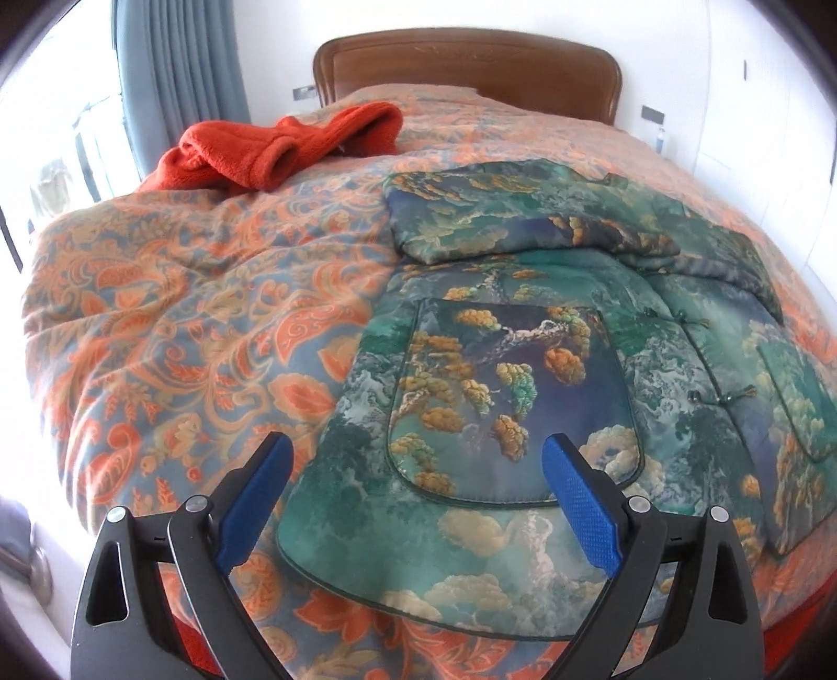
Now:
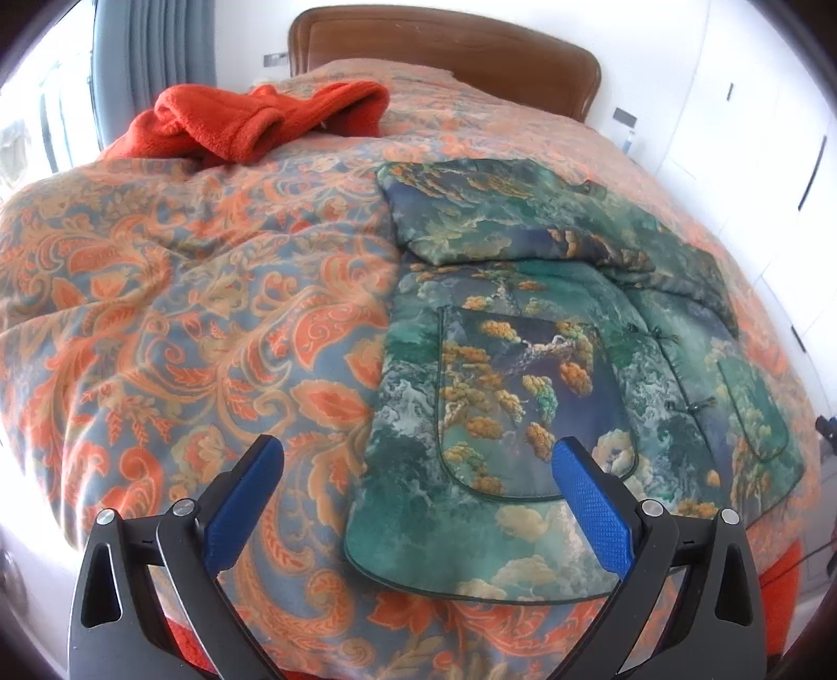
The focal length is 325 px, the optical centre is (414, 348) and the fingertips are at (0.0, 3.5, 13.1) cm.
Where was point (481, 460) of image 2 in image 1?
[430, 453]
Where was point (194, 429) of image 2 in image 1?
[179, 415]
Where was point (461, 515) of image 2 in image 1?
[398, 513]
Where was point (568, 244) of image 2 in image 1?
[573, 230]
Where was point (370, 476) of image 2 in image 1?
[312, 463]
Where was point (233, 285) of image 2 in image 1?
[235, 294]
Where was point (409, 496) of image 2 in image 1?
[341, 485]
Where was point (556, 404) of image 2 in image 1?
[535, 394]
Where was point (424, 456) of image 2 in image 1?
[367, 445]
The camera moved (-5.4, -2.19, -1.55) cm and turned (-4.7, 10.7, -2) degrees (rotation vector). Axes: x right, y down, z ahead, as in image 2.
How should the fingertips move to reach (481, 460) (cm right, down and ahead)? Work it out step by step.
Match in image 1: (430, 453)
Lens distortion: small
With the camera's turn undone = (430, 453) rotated by (4.7, -10.7, 2) degrees = (366, 424)
Parallax in x = 366 - 481 = -115 px
Pixels from centre = 366 - 414 = -48 px
Depth = (focal length · move right - pixels from centre · move ahead) / parallax = (325 · (-5.4) - (-48) · (-1.55)) / (-115) = (-1755 - 74.4) / (-115) = -1829.4 / (-115) = 15.9 cm
Right of the camera ≈ 3.5 cm
Down from the camera ≈ 5.8 cm
From the fingertips = (right, down, depth) - fingertips = (3.5, 5.8, 15.9) - (0.0, 3.5, 13.1) = (3.5, 2.3, 2.8) cm
If I closed now, would that point be between the fingertips? no
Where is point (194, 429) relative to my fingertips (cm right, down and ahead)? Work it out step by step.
Match in image 1: (179, 415)
Lens distortion: too large to triangulate
Estimated depth ≈ 16.0 cm
Right of the camera ≈ -13.4 cm
Down from the camera ≈ 5.0 cm
From the fingertips = (right, down, depth) - fingertips = (-13.4, 5.0, 16.0) - (0.0, 3.5, 13.1) = (-13.4, 1.5, 2.9) cm
If I closed now, would that point be between the fingertips? no
